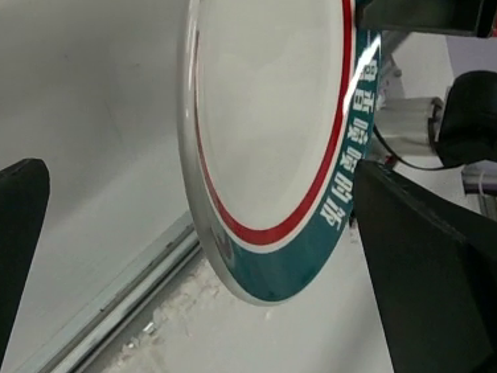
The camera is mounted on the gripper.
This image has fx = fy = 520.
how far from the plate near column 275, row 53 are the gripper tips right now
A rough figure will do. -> 10 centimeters.
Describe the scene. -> A white plate with a red ring and a teal rim is tilted up in front of the camera, between dark gripper fingers. Behind it are pale surfaces, a metallic strip and some scattered light-coloured bits. Some dark and silver equipment is visible on the right.
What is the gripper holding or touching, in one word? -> Plate
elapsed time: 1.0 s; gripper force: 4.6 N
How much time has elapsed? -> The elapsed time is 1.0 s.
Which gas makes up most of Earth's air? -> Nitrogen
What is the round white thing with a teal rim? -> It looks like a plate with a red ring and white characters on its rim.
